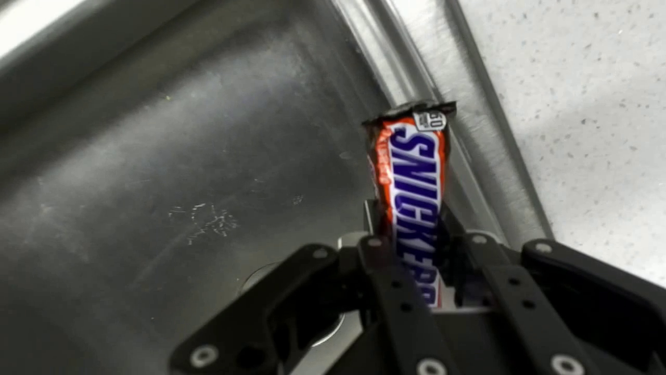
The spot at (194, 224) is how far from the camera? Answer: 357 millimetres.
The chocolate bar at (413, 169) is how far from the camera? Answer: 142 millimetres.
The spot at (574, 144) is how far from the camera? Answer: 213 millimetres.
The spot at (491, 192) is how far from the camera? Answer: 218 millimetres.
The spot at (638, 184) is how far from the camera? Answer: 226 millimetres.
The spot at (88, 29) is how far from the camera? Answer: 197 millimetres.
